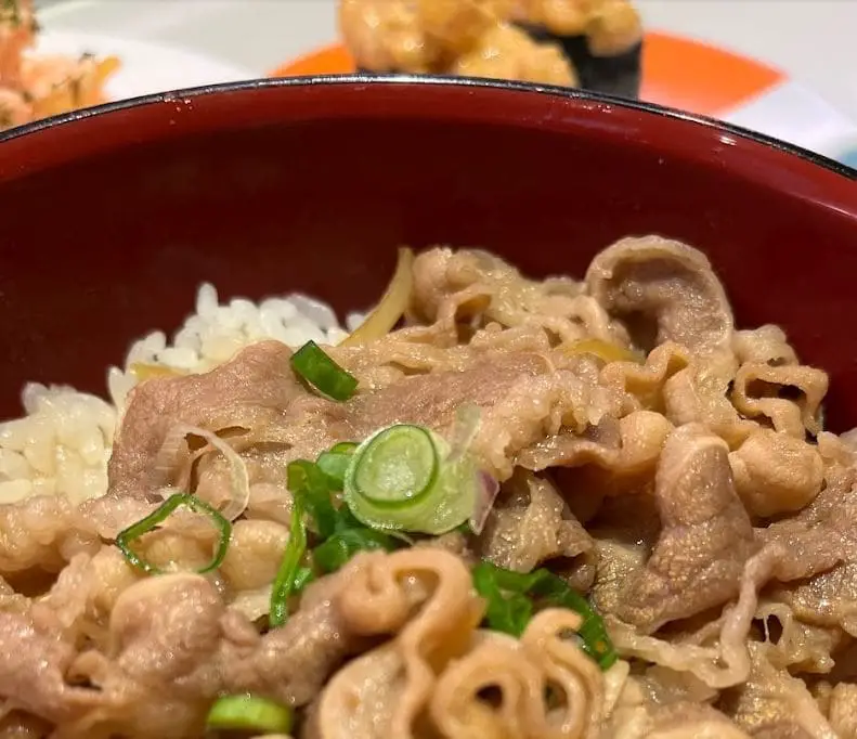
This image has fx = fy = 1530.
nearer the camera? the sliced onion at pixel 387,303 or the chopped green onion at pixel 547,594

The chopped green onion.

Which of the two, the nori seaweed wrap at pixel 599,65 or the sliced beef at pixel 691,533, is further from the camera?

My answer is the nori seaweed wrap.

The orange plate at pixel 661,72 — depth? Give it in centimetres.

Depth: 40.4 centimetres.

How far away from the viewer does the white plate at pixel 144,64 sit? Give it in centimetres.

The white plate at pixel 144,64 sits about 38.2 centimetres away.

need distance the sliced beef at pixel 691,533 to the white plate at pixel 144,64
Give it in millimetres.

Best guess: 220 millimetres.

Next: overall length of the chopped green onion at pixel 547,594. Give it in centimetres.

2.3 centimetres, roughly.

